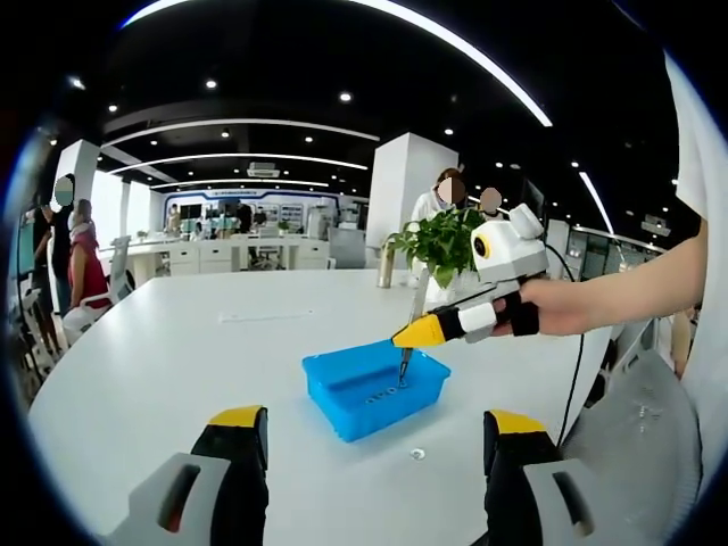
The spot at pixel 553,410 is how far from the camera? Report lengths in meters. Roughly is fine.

0.3

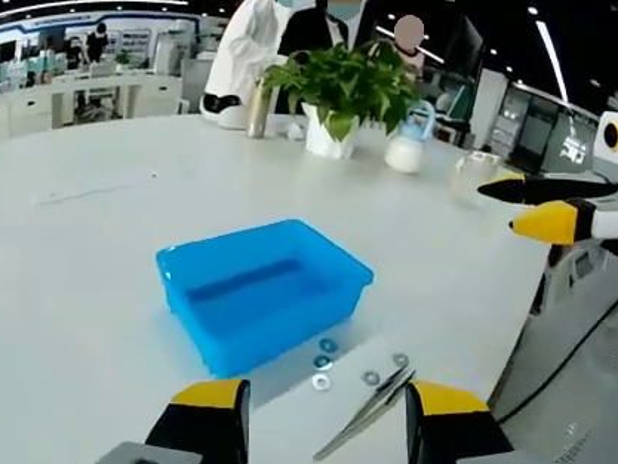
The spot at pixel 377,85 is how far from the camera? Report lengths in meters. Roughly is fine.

0.7

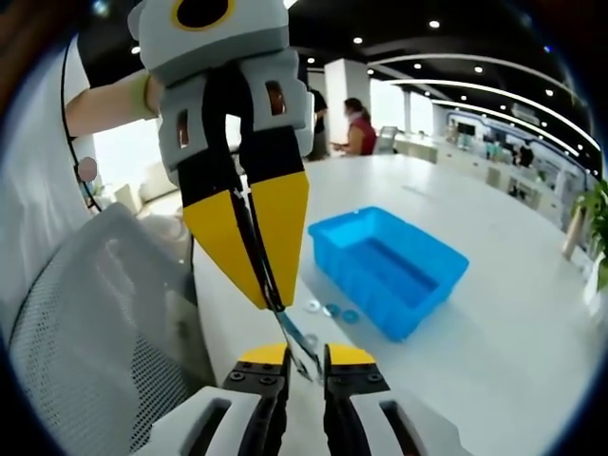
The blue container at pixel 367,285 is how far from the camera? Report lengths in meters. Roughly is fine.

0.2

